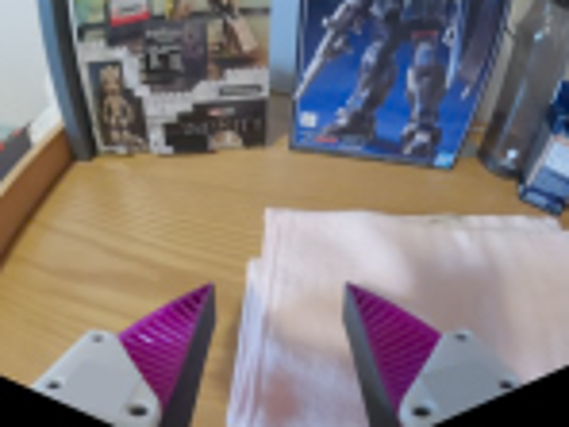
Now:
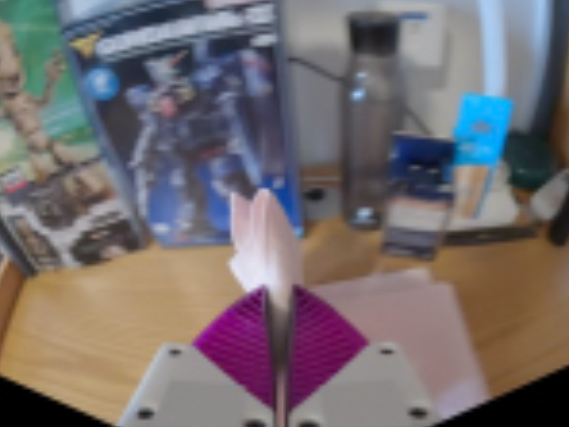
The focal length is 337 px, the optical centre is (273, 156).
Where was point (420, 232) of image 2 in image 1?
[564, 179]
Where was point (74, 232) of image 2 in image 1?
[187, 101]
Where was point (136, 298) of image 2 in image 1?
[258, 198]
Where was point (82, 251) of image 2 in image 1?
[183, 132]
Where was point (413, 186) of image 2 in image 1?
out of view
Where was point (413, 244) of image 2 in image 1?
[552, 191]
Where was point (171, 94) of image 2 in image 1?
out of view
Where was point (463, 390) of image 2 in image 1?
out of view
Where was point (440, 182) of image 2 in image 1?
out of view
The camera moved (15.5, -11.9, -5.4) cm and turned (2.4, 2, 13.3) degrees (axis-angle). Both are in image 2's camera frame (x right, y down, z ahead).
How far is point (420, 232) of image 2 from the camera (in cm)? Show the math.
Same point in image 1: (564, 179)
Lens distortion: too large to triangulate
Depth by eye ≈ 33.1 cm
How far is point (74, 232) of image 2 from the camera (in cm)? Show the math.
Same point in image 1: (187, 101)
Lens distortion: too large to triangulate
Depth by eye ≈ 38.1 cm
